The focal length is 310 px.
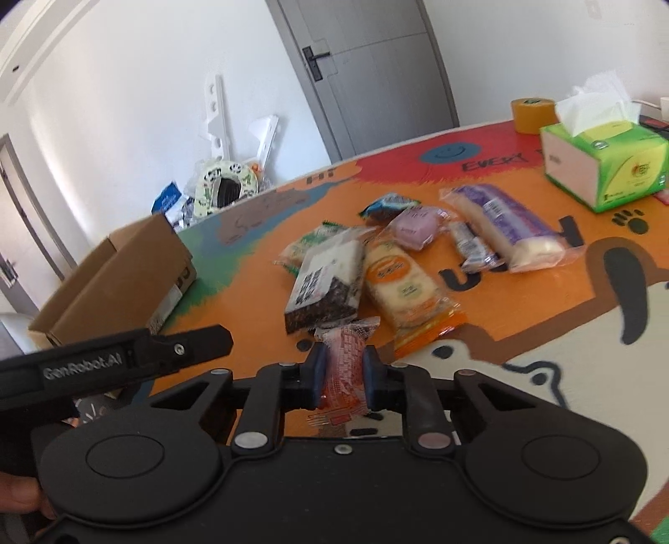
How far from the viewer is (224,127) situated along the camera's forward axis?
5.329ft

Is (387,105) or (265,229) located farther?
(387,105)

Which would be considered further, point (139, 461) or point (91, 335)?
point (91, 335)

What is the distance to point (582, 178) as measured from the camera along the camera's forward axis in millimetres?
211

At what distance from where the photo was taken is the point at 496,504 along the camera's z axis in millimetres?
37

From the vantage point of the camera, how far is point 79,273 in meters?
0.318

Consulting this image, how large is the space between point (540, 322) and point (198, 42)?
2100 millimetres

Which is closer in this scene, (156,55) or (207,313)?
(207,313)

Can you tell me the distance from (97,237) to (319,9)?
2412 mm

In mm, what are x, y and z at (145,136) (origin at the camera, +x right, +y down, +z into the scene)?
(-1331, -942, 1643)

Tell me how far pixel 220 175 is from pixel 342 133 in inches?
30.26

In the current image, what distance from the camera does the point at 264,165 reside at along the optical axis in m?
1.741

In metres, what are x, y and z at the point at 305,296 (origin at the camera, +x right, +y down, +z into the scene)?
(-0.024, 0.013, 0.202)

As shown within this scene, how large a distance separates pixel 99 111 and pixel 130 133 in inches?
14.04

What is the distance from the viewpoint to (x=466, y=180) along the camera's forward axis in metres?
0.332

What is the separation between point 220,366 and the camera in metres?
0.229

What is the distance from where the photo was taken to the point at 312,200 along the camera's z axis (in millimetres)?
436

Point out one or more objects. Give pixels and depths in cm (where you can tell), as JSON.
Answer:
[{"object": "green tissue box", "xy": [606, 163]}, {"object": "purple roll", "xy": [506, 226], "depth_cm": 19.6}, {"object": "black-and-white cake bar", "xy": [326, 285], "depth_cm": 19.2}, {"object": "orange biscuit pack", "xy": [412, 301], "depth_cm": 18.2}, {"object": "red-patterned snack packet", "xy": [344, 356], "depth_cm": 12.9}]
